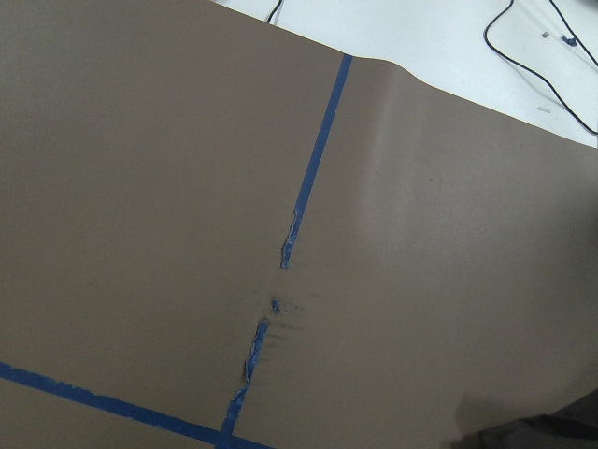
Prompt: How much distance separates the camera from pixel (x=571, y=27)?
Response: Pixel (x=571, y=27) sits about 0.729 m away.

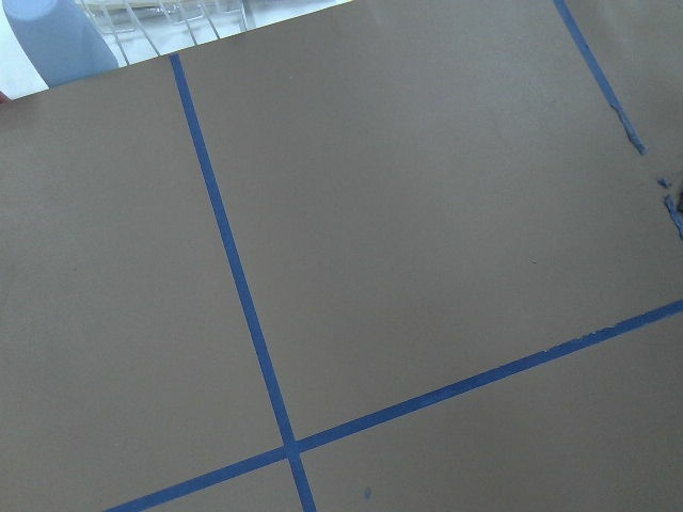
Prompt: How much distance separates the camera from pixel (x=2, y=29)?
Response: Pixel (x=2, y=29) sits about 0.565 m away.

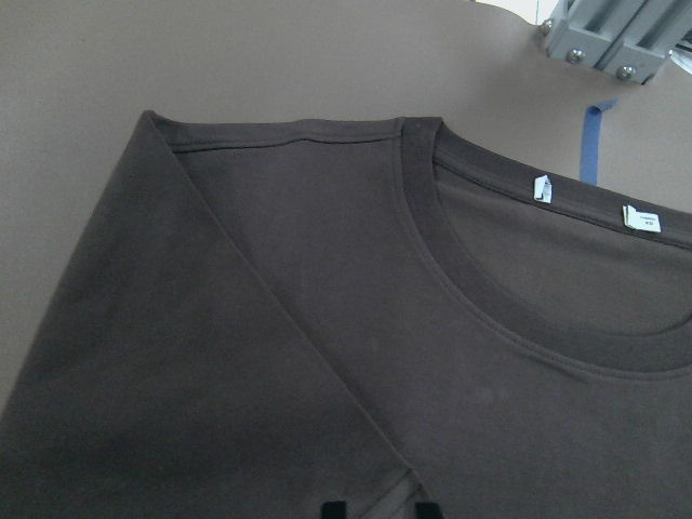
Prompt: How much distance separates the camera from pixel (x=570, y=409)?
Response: Pixel (x=570, y=409) sits about 0.214 m away.

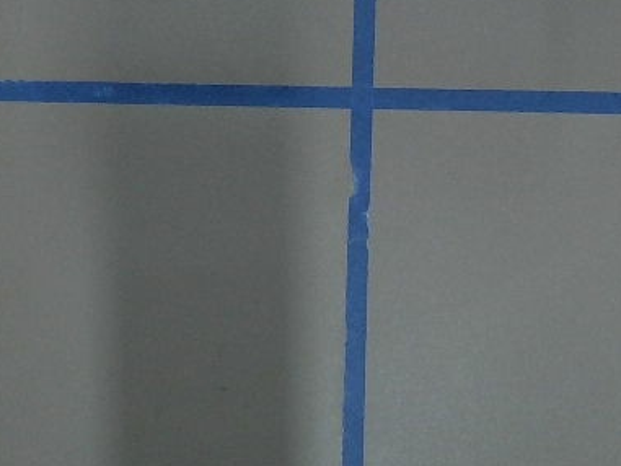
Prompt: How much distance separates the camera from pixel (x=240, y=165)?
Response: Pixel (x=240, y=165) sits about 0.353 m away.

